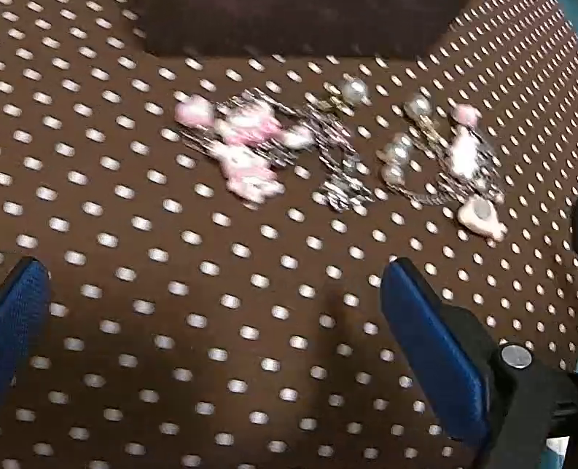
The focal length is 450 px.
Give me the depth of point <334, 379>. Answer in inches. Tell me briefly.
Point <334, 379> appears at a camera distance of 5.6 in.
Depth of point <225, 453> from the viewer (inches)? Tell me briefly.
Point <225, 453> is at a depth of 4.8 in.
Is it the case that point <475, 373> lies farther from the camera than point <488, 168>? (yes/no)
No.
